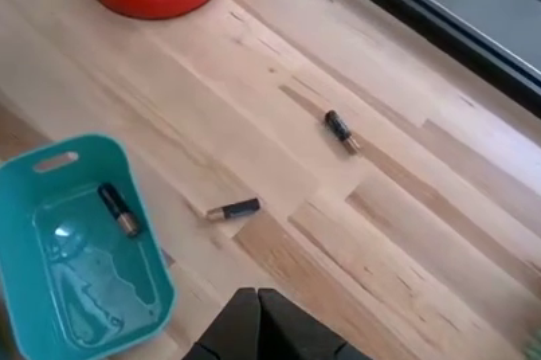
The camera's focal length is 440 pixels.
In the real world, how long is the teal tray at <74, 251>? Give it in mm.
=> 159 millimeters.
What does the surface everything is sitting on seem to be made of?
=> It seems to be made of wood, or something with a wood-grain finish.
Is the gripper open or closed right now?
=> It looks closed, with its two fingers meeting.
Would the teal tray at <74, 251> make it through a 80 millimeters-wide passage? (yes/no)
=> No.
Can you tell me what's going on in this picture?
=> A teal container with a black and copper battery inside sits on the left of a light brown surface, and two similar batteries lie loose on the surface. Part of a red object shows at the top edge, and a dark-edged object with a grey area fills the top right corner. A black gripper reaches in from the bottom.
